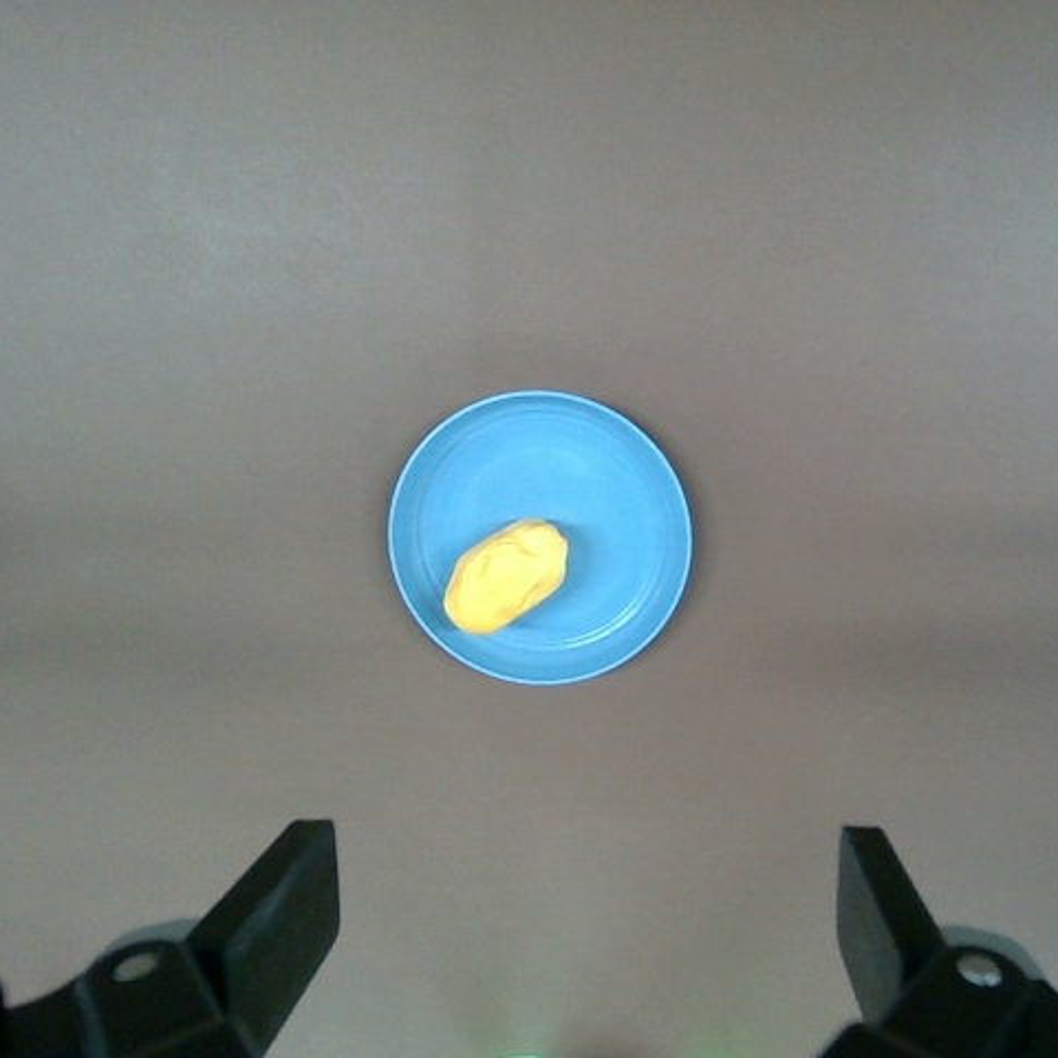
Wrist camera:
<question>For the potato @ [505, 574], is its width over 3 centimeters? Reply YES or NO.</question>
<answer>YES</answer>
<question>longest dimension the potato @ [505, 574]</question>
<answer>8.7 centimeters</answer>
